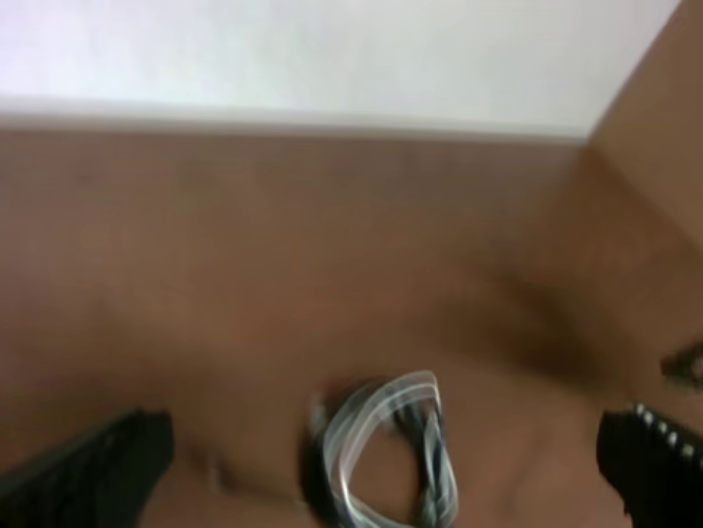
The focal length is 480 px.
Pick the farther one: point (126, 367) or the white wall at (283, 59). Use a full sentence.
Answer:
Of point (126, 367) and the white wall at (283, 59), the one sitting further away is the white wall at (283, 59).
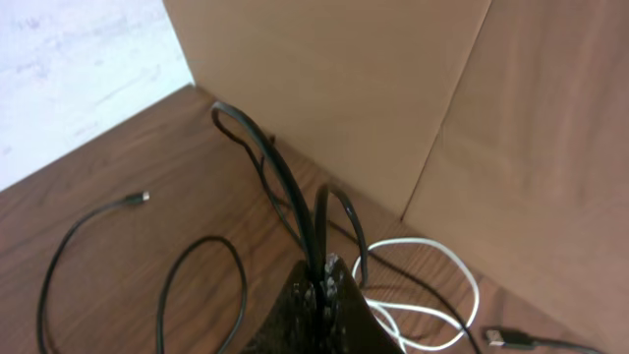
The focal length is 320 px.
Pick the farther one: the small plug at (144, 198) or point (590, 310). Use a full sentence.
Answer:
Of the small plug at (144, 198) and point (590, 310), the one sitting further away is the small plug at (144, 198).
